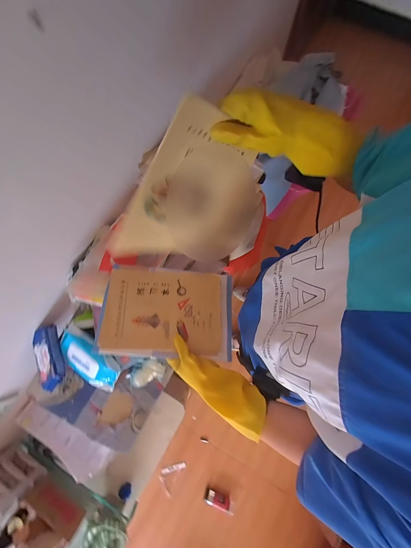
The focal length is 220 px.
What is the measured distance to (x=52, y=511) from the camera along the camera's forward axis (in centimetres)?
68.7

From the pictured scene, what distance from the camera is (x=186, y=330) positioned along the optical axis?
0.495m

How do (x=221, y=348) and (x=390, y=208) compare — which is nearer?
(x=390, y=208)

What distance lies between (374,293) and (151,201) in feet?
0.965

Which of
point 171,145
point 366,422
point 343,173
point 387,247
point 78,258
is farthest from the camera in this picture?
point 78,258

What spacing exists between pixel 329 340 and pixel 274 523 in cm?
146.8

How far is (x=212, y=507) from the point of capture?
115.3cm

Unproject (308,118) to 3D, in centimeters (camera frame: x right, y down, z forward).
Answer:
(13.1, -19.7, 28.4)

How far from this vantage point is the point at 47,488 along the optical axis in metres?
0.728

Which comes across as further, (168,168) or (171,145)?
(168,168)

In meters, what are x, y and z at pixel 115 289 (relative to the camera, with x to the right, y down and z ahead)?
(-0.203, 0.035, 0.506)

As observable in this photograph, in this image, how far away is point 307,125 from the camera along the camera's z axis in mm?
284

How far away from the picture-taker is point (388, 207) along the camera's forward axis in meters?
0.237

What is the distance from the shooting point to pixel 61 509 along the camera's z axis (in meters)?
0.705

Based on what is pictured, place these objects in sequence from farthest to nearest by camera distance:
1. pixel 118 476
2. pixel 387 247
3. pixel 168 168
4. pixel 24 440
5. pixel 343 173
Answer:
pixel 118 476 → pixel 24 440 → pixel 343 173 → pixel 168 168 → pixel 387 247

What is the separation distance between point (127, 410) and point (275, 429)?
1.355ft

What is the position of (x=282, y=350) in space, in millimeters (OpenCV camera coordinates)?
(108, 107, 313)

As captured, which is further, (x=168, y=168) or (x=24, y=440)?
(x=24, y=440)

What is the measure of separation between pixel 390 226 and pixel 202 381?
37.1cm

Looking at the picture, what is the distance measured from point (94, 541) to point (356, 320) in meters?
1.058

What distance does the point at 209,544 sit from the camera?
113.7cm

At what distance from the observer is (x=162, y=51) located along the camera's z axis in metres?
0.515

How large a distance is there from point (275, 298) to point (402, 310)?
21.6 cm
